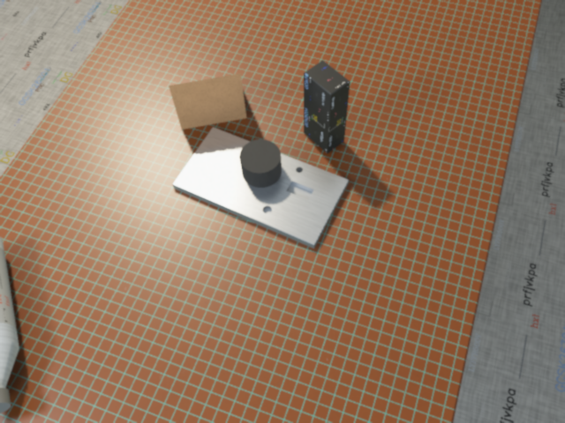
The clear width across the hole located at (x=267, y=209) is 1 centimeter.
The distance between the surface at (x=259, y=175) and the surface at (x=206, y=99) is 11 centimeters.
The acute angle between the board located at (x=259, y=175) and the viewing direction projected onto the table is 60 deg.
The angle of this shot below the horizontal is 60 deg.
